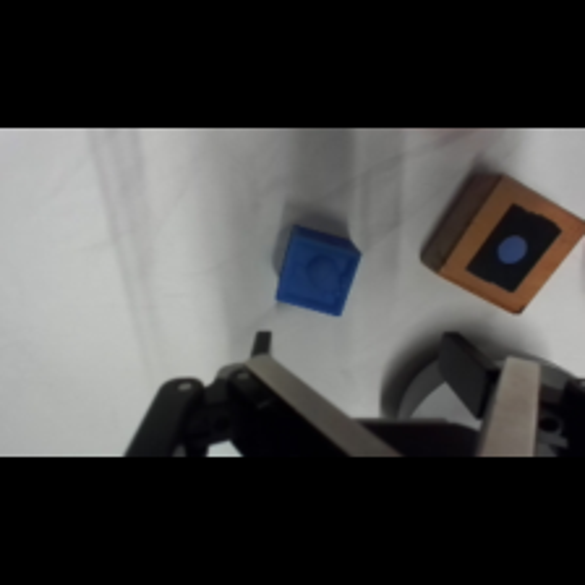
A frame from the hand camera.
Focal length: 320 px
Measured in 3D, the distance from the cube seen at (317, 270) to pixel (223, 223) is 4 inches.
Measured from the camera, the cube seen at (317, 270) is 10 inches away.
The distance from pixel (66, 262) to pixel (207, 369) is 7 inches.
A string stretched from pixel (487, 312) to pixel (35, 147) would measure 17 inches.
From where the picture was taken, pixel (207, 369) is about 13 inches away.
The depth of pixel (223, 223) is 11 inches.
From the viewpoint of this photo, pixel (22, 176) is 11 inches away.
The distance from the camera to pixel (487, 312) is 12 inches.
